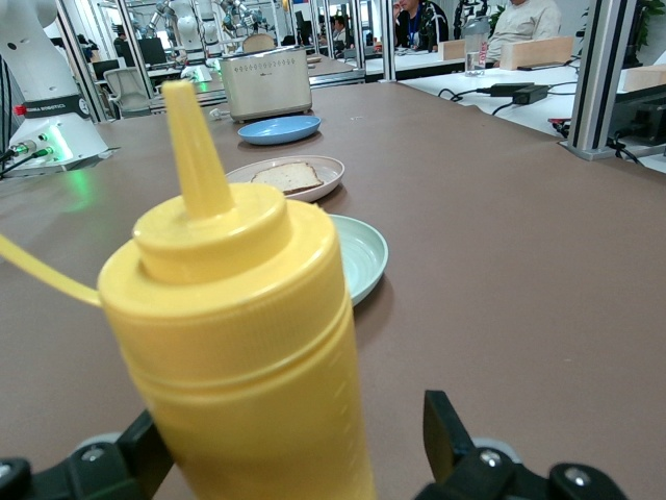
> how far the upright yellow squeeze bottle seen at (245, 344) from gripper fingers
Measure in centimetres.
The fingertips are 9.5 cm from the upright yellow squeeze bottle seen at (245, 344).
